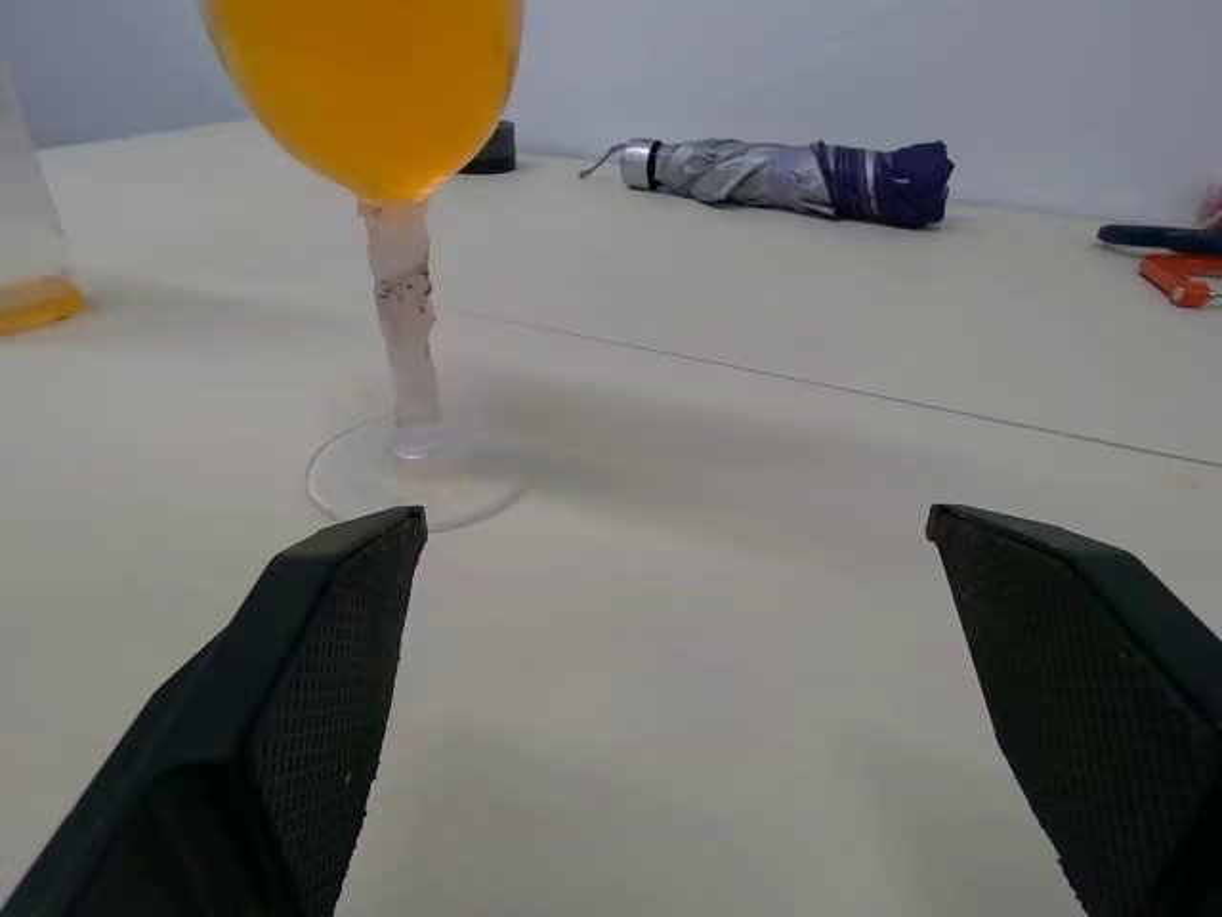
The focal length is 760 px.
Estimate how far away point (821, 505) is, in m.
0.221
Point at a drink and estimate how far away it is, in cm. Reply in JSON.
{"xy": [384, 94], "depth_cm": 16.4}
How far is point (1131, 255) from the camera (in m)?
0.483
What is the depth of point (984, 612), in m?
0.090
